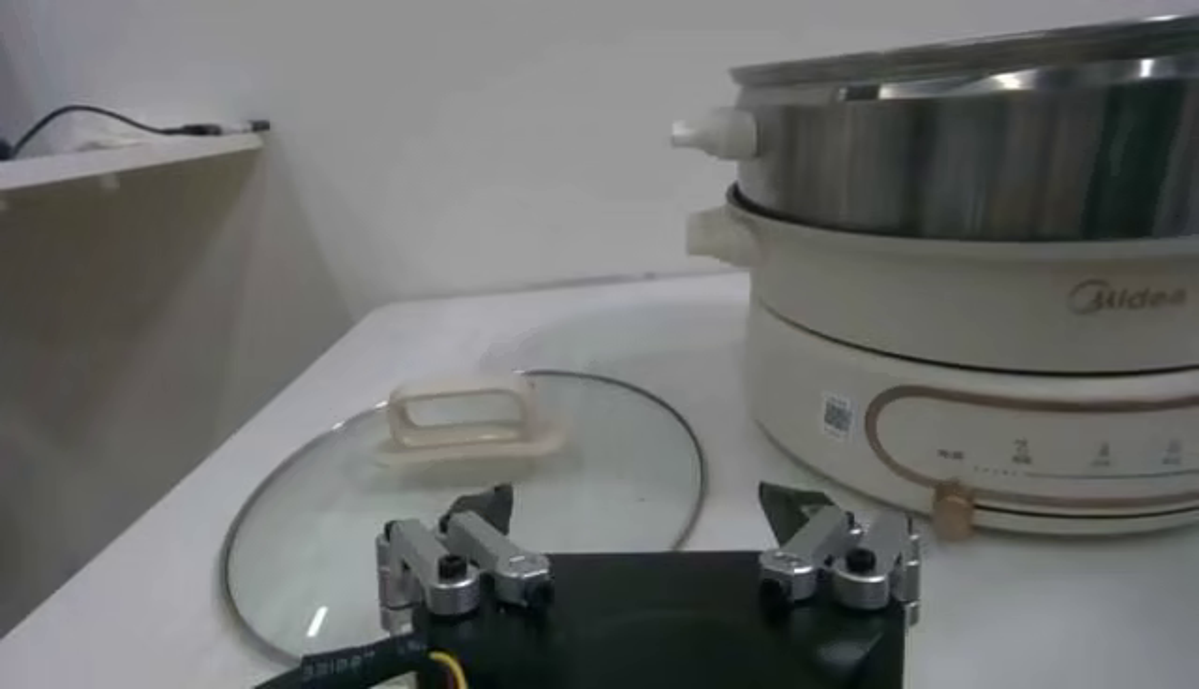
[request] Sanity check: how long is the cream handle at x=418, y=437 really in inches?
[reply] Roughly 3.4 inches.
[request] Straight-line distance, the cream handle at x=418, y=437 to the lid at x=602, y=472 in inches?
[reply] Roughly 4.5 inches.
